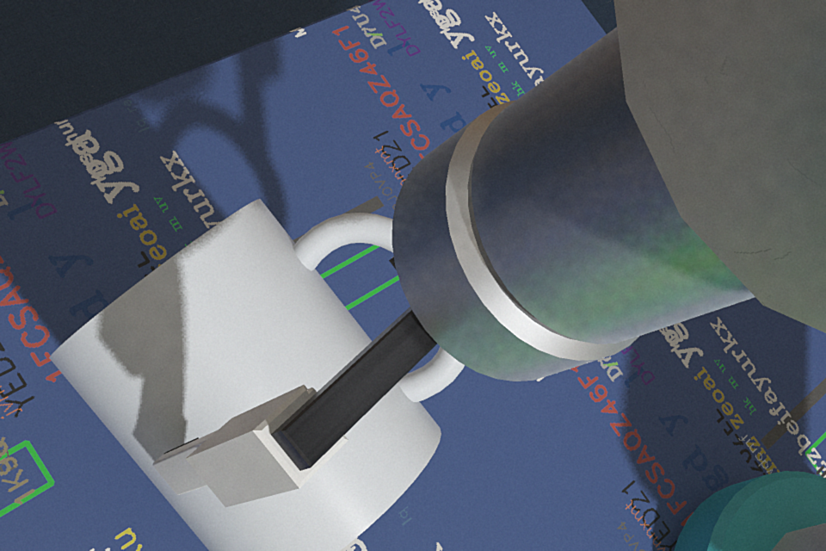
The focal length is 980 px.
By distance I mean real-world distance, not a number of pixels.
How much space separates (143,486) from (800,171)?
33.2 centimetres

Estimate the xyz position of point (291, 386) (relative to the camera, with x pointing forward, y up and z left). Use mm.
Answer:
(289, -33, 36)

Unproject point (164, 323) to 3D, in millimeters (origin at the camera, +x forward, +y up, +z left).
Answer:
(281, -14, 71)

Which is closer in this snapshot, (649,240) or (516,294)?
(649,240)

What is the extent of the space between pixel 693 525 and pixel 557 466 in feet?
0.23

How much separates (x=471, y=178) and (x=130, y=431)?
0.526ft

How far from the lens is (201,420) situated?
11.22 inches

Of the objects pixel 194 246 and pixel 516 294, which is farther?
pixel 194 246

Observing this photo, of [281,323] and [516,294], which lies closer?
[516,294]

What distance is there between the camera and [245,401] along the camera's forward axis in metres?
0.28

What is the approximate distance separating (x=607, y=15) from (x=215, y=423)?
5.537 ft

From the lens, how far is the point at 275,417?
19.1 centimetres

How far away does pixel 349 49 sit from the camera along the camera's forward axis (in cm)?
51.7

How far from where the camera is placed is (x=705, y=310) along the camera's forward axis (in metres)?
0.17

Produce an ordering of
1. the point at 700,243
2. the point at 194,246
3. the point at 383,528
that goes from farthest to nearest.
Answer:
the point at 383,528, the point at 194,246, the point at 700,243

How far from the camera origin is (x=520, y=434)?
0.47 m

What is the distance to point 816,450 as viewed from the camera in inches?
20.94

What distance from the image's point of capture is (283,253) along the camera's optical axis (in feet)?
1.01

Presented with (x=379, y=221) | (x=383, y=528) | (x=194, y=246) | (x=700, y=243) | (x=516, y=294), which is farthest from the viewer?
(x=383, y=528)

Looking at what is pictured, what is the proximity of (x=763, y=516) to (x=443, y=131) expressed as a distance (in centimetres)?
24.8

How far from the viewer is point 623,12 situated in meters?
0.13

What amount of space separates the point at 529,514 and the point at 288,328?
0.677 feet

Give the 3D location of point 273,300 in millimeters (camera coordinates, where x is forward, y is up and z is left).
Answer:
(294, -8, 42)
